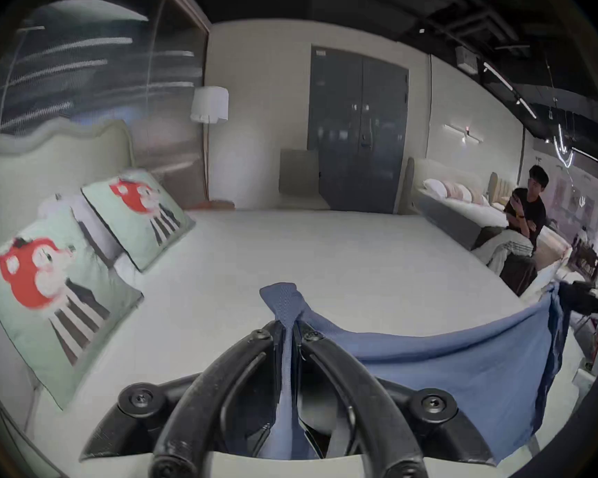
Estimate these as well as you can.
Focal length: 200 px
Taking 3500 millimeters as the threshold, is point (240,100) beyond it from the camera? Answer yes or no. No
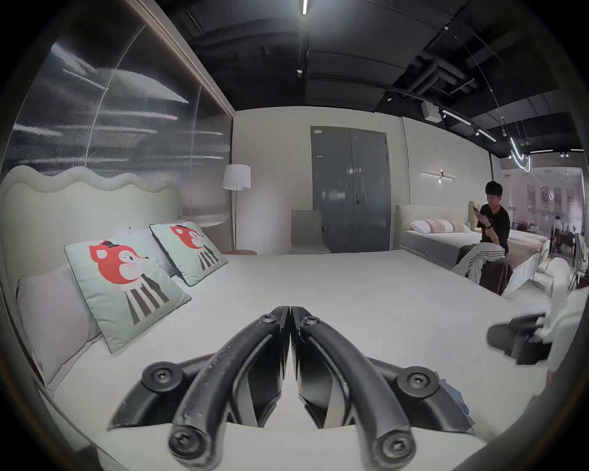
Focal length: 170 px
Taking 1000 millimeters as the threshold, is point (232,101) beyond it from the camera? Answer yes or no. Yes
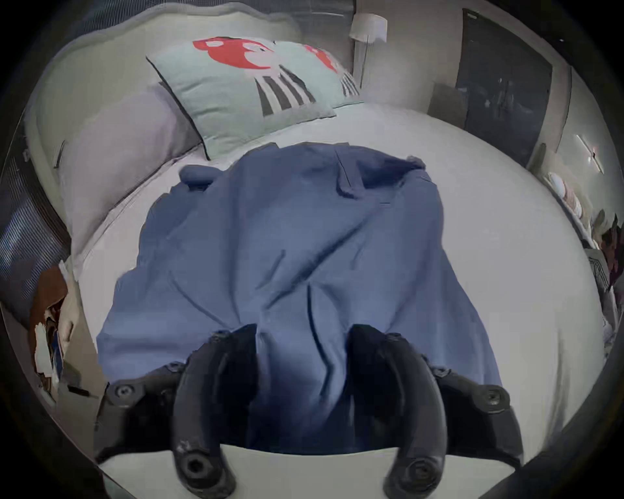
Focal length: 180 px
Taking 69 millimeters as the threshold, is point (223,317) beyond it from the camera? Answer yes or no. Yes
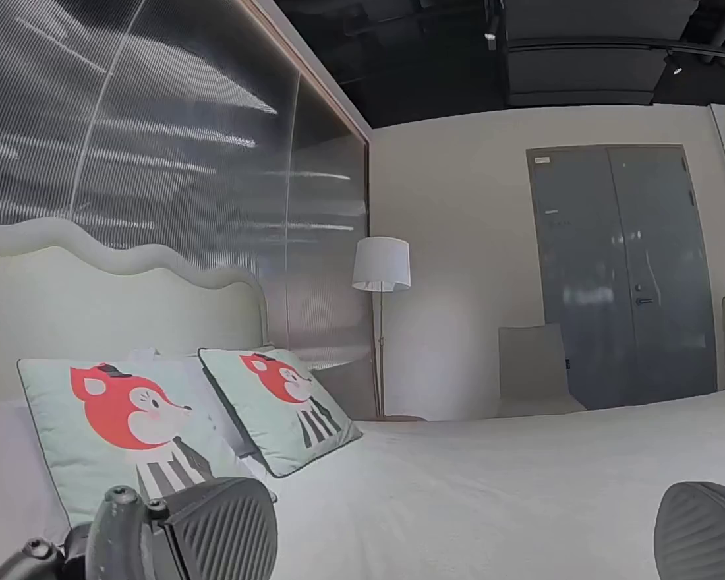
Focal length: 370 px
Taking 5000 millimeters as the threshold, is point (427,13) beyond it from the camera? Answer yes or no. No
